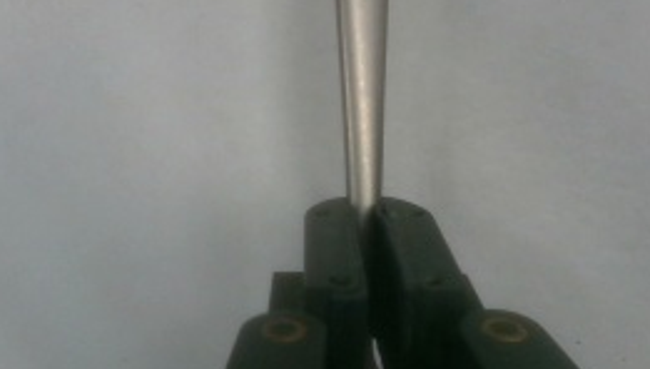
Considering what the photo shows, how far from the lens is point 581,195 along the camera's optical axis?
132 millimetres

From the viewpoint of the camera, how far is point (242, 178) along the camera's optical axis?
13.0 cm

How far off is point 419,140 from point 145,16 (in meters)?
0.073

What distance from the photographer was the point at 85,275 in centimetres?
12.8

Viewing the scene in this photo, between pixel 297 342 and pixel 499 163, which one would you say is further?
pixel 499 163

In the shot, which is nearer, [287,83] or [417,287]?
[417,287]

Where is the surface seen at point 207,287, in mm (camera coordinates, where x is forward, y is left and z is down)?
(129, 28, 25)

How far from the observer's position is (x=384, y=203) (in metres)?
0.092

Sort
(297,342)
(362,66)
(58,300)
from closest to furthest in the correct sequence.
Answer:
(297,342)
(362,66)
(58,300)

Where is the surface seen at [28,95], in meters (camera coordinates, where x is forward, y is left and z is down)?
(0.130, 0.072, -0.021)

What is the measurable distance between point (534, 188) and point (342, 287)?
78mm

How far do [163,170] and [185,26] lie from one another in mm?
35

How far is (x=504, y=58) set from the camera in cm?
13.3

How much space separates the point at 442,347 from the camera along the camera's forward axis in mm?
70

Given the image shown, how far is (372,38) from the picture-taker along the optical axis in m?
0.087

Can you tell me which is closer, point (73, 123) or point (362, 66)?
point (362, 66)

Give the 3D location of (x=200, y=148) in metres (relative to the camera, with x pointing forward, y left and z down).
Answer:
(0.130, 0.030, -0.009)

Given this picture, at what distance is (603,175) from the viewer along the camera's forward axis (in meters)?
0.132

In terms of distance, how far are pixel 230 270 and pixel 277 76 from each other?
0.158ft

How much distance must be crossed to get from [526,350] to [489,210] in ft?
0.235

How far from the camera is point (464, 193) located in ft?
0.431

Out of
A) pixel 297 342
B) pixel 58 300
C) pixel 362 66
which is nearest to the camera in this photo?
pixel 297 342
